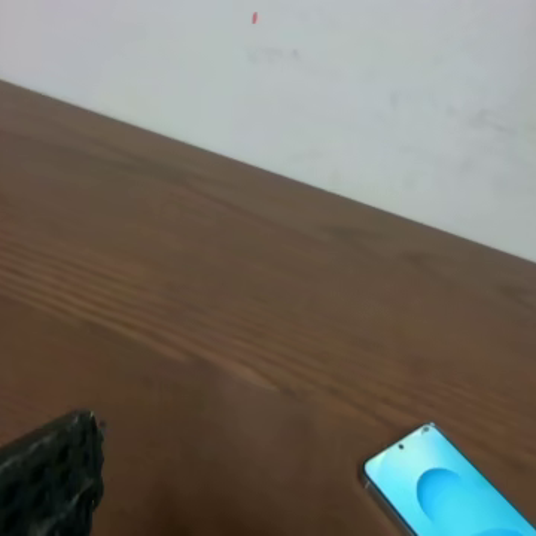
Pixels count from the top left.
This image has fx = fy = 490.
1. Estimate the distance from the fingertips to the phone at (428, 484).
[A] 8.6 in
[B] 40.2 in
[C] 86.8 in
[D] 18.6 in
[A]
